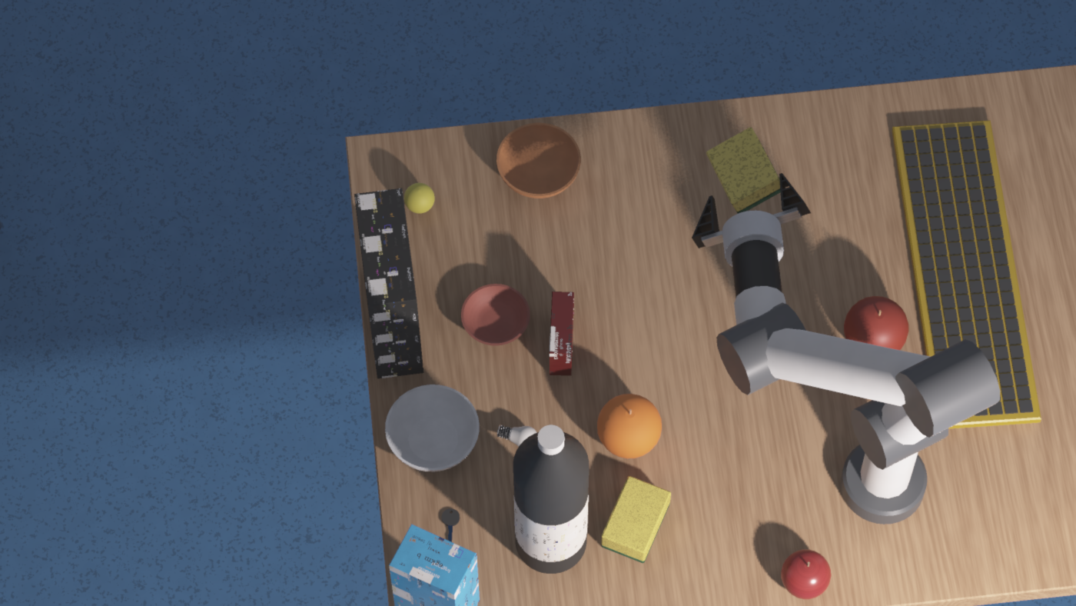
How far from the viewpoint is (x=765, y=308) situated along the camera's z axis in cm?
321.5

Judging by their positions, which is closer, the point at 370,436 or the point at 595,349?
the point at 595,349

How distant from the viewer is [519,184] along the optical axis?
3.594 meters

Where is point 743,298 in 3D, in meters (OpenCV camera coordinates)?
(0.242, -0.005, 3.236)

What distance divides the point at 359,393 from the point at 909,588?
133.8 centimetres

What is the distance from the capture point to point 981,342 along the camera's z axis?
347.6 cm

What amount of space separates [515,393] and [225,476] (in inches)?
40.82

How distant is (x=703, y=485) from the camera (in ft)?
11.178

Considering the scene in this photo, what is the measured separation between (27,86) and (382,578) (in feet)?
3.603

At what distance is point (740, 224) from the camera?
10.805 ft

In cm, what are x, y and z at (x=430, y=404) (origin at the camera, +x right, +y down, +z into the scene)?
(-13.4, 12.7, 344.4)

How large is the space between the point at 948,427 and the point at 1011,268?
1.855 feet

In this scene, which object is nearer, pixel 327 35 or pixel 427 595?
pixel 427 595

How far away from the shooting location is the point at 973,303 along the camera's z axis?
3501mm

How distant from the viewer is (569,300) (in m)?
3.452

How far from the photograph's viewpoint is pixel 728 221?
3312 millimetres

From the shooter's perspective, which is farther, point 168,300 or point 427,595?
point 168,300
